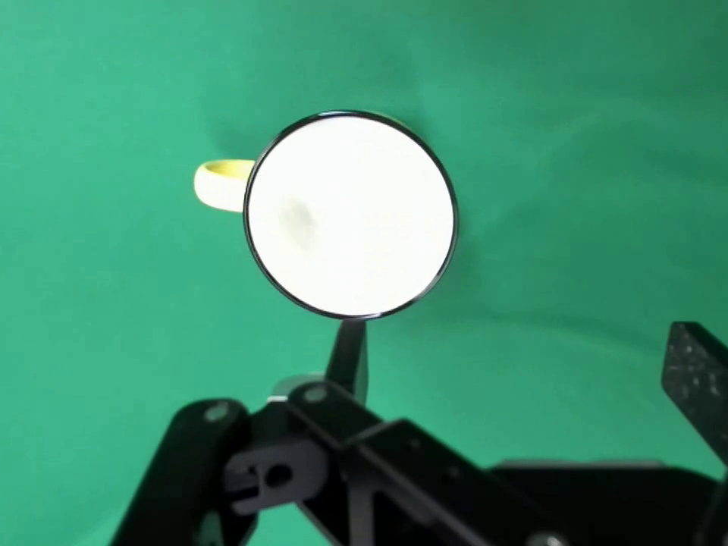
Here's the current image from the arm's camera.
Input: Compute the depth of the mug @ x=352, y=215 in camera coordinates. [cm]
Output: 25.7 cm.
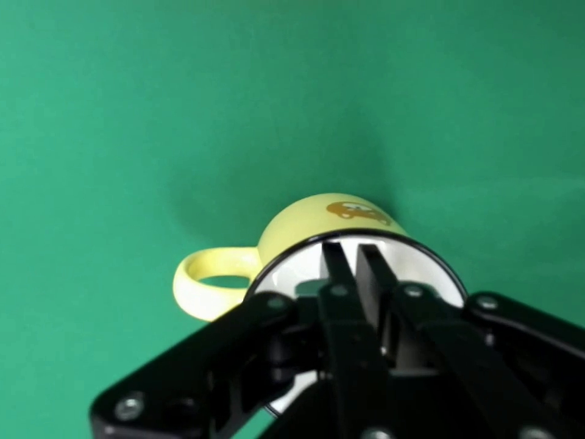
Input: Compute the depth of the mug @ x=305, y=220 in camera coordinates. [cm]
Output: 20.0 cm.
